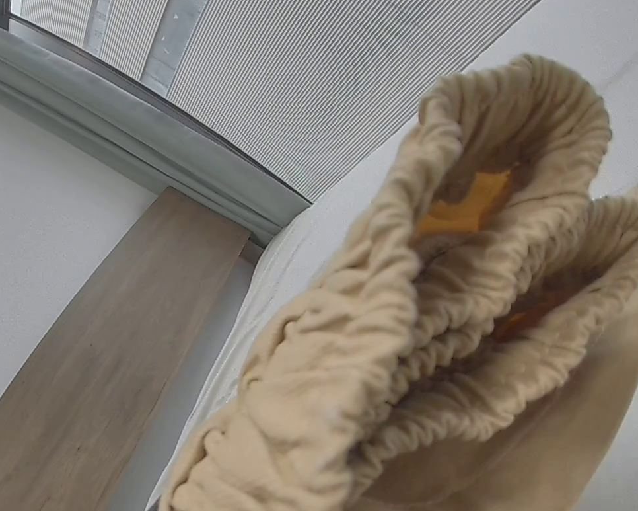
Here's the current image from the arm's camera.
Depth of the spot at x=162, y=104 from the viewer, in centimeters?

It's 113.6 cm away.

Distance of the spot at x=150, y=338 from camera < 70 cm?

No

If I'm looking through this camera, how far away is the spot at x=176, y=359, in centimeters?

93.2 cm from the camera.

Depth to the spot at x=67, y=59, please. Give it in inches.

The depth is 39.0 in.

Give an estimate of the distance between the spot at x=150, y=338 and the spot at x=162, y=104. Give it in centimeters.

About 84.6 cm apart.

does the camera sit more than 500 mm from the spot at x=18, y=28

Yes

